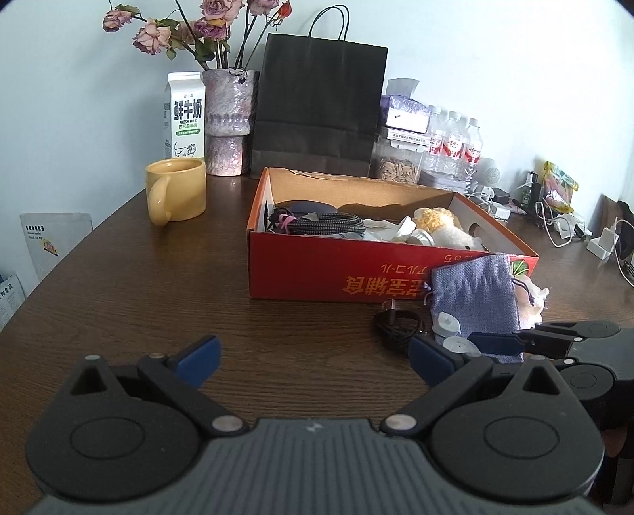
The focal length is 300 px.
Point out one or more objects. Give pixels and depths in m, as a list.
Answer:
- milk carton [184,115]: 0.489 m
- black paper bag [321,103]: 0.552 m
- yellow mug [176,190]: 0.378 m
- pouch [476,297]: 0.267 m

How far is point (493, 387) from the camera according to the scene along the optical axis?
7.7cm

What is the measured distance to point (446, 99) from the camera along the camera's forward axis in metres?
0.64

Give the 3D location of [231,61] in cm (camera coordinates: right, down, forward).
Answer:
(-18.7, -45.3, 53.0)

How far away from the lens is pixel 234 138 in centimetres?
58.4

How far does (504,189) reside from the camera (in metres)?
0.77

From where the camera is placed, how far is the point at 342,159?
611 mm

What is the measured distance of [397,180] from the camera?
0.64 m

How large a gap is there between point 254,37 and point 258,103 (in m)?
0.20

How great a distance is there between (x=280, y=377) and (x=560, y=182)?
1.07m

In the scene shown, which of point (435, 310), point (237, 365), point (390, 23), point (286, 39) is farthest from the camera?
point (390, 23)

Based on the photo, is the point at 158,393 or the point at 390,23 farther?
the point at 390,23

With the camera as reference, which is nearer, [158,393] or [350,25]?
[158,393]

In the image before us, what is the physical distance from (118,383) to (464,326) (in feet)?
0.94

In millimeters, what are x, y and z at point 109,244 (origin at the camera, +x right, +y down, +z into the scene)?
(-280, -27, 331)

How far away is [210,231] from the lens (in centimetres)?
39.1

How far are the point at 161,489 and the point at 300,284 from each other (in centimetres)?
23.6

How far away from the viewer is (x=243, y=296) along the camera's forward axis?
0.28 meters
